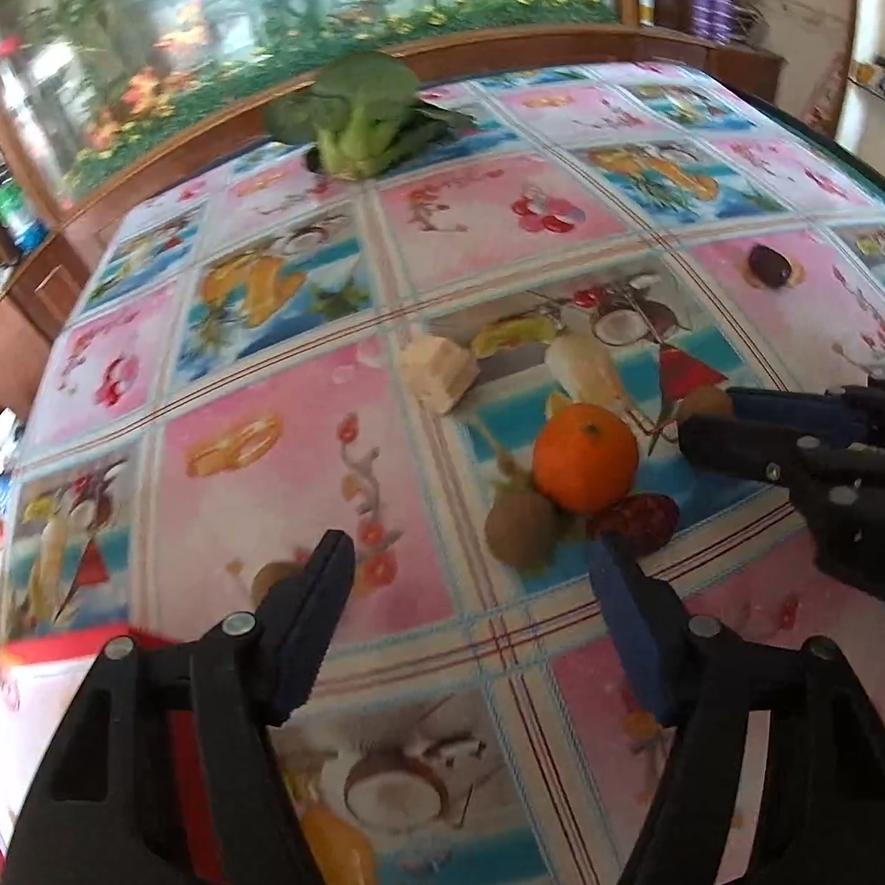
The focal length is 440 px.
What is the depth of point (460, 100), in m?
0.36
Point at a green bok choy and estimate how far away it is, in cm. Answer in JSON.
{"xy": [363, 118], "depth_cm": 25.1}
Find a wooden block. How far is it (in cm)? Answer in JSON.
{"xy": [439, 371], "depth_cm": 15.1}
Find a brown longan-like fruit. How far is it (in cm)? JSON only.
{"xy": [522, 526], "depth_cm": 12.2}
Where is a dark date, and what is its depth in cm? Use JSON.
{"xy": [768, 265], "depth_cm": 17.4}
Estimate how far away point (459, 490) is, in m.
0.15
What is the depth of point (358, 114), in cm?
24.8
